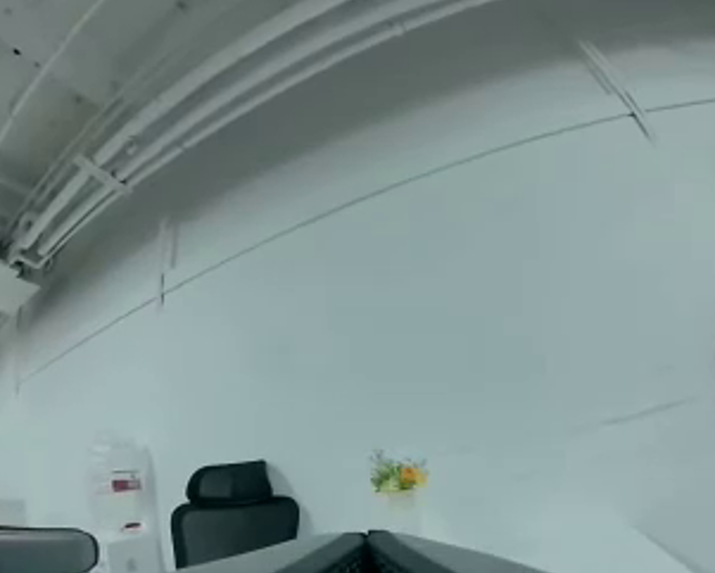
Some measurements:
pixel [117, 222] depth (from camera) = 2.63m
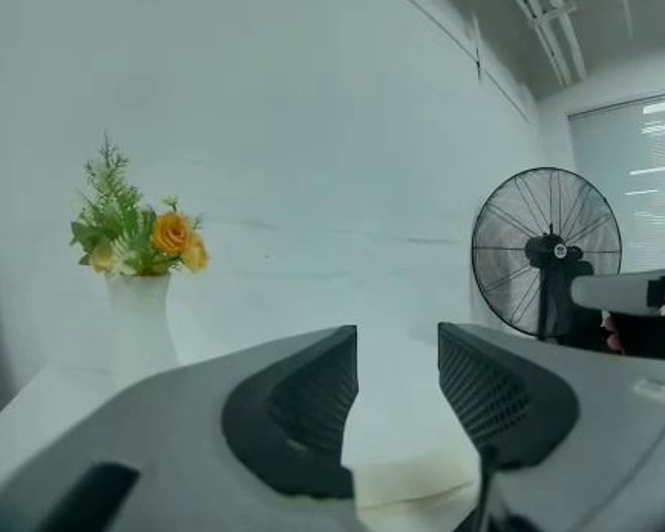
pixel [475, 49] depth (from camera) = 0.79m
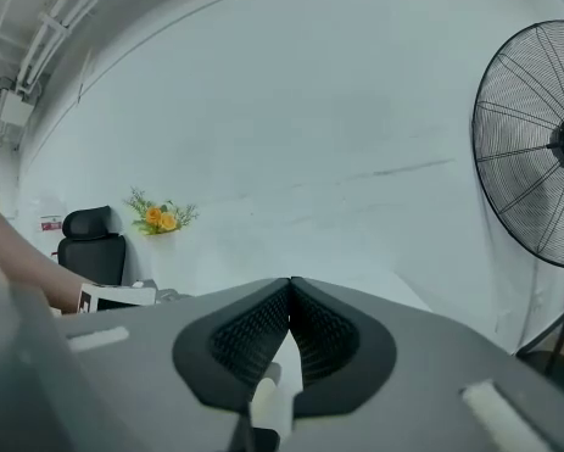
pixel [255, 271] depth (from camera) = 0.62m
